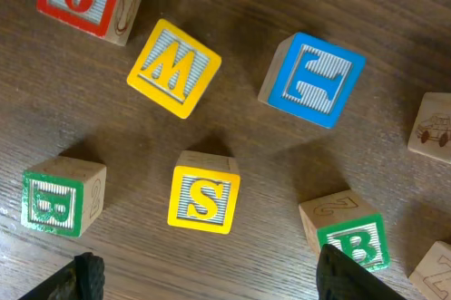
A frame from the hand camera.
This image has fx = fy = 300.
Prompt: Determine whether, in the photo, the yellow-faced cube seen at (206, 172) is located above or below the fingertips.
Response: In the photo, the yellow-faced cube seen at (206, 172) is above the fingertips.

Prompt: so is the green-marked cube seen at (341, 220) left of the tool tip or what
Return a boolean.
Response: false

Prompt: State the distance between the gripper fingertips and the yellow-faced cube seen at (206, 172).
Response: roughly 4.7 centimetres

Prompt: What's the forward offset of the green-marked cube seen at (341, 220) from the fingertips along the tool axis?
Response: That'd be 4.1 centimetres.

